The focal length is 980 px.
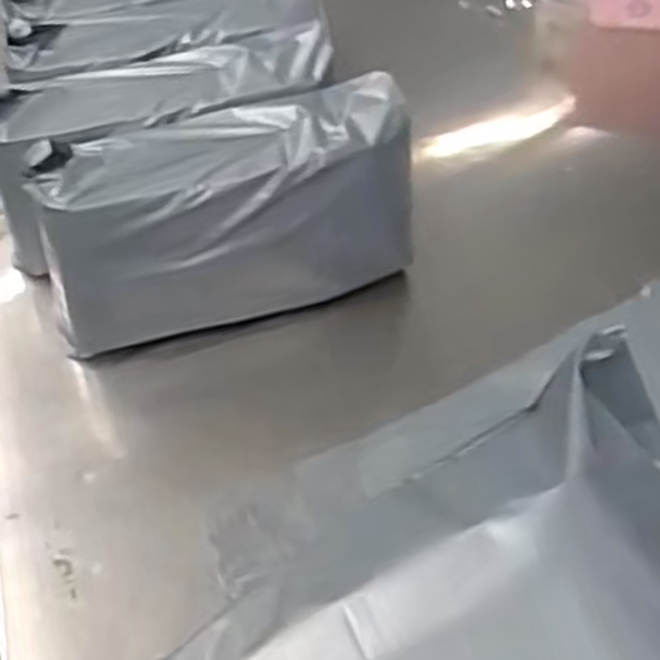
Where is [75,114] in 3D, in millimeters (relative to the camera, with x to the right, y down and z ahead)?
(-189, -160, 704)

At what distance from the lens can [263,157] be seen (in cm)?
67.4

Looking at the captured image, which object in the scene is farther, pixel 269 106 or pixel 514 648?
pixel 269 106

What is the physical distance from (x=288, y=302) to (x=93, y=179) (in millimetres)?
182

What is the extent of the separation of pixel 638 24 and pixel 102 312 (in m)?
0.687

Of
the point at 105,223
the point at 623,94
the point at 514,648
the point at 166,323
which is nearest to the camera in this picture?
the point at 514,648

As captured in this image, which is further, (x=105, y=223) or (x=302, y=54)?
(x=302, y=54)

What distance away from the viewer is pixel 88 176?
647mm

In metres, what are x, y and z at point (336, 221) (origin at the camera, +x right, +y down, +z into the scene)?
(0.004, -0.080, 0.715)

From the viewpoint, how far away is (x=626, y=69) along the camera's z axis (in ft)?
3.544

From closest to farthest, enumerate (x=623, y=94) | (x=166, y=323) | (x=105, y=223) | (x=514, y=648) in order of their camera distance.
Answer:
(x=514, y=648) < (x=105, y=223) < (x=166, y=323) < (x=623, y=94)

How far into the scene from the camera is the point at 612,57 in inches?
42.65

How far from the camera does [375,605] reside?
0.204 m

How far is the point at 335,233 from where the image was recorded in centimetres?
72.3

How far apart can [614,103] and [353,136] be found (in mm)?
522

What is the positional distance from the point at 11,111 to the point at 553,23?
661 millimetres

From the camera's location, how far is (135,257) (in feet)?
2.213

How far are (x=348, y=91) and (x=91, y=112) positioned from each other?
0.628 feet

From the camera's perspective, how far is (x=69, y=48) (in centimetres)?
76.4

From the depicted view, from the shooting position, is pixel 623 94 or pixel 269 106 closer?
pixel 269 106

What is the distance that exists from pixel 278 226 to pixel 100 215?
0.127m

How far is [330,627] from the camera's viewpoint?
20.3 centimetres

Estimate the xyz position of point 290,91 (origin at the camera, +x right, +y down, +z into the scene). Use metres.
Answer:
(-0.030, -0.181, 0.732)
